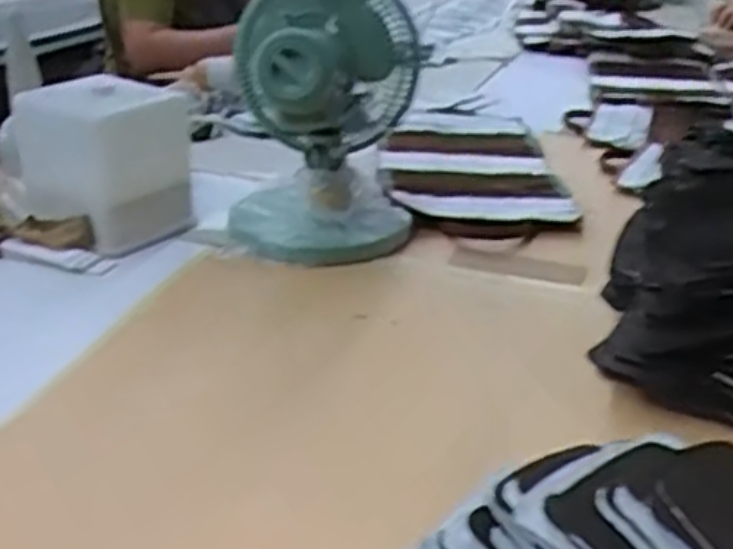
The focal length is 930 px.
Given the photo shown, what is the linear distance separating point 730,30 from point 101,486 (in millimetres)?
2528

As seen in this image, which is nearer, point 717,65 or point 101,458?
point 101,458

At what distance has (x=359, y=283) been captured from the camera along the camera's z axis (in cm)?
99.5

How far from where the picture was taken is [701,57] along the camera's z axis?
2190 millimetres

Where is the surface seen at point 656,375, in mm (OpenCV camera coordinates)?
(246, 86, 788)

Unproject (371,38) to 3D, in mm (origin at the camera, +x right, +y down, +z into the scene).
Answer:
(6, -282, 1102)

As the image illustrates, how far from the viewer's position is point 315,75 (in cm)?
100.3

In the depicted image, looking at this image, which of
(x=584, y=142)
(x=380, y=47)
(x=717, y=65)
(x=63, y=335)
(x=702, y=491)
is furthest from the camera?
(x=717, y=65)

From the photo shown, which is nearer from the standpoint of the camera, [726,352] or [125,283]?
[726,352]

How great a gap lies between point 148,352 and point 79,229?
10.93 inches

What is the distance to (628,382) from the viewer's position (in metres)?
0.80

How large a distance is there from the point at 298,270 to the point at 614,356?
359 millimetres

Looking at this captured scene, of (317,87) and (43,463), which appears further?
(317,87)

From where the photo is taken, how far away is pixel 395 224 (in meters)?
1.09

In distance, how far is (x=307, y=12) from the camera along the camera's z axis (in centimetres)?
111.0

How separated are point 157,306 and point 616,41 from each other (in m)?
1.70

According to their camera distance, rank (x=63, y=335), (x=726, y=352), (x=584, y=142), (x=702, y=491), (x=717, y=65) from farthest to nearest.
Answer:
(x=717, y=65)
(x=584, y=142)
(x=63, y=335)
(x=726, y=352)
(x=702, y=491)

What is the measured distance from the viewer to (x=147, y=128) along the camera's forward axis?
102.8 cm

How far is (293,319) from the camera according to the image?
903 millimetres

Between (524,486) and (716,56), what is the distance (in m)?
1.90

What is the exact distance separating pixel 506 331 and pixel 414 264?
0.20 meters

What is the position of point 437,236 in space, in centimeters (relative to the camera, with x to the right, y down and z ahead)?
(8.5, -4.6, 110.3)

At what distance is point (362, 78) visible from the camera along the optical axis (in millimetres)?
1112
